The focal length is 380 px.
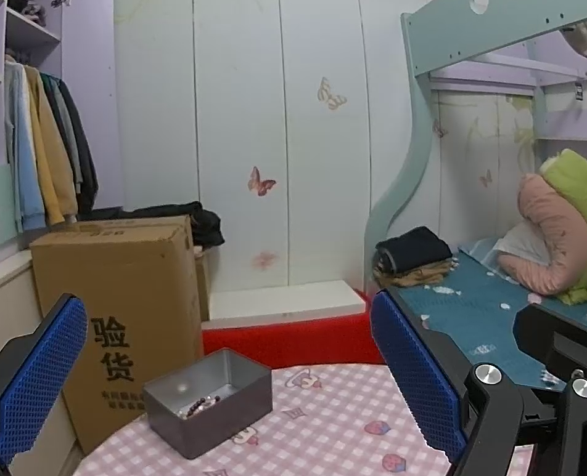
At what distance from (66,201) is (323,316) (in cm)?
107.0

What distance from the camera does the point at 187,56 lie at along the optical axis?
149.5 centimetres

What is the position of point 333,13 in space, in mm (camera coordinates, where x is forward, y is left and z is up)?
(1573, -230, 1044)

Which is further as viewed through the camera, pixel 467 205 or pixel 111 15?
pixel 467 205

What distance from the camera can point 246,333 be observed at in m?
1.436

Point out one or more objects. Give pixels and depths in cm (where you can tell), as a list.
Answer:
- teal sheet [478, 317]: 127.1 cm
- small grey rectangular metal tin [209, 403]

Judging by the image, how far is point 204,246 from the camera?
1.488 m

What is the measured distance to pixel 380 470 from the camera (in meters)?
0.364

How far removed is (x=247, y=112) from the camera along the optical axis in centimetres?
160.5

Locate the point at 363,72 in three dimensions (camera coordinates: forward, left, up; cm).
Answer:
(166.1, -35.3, 76.4)

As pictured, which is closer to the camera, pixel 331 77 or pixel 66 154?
pixel 66 154

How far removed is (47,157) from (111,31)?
27.99 inches

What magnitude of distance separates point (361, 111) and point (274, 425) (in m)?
1.535

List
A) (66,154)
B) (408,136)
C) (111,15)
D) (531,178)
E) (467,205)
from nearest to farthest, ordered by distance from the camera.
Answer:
1. (66,154)
2. (111,15)
3. (531,178)
4. (408,136)
5. (467,205)

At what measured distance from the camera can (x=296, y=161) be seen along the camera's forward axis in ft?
5.567

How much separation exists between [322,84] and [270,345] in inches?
45.36

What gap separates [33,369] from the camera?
0.073m

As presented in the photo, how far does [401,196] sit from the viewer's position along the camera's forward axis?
5.902ft
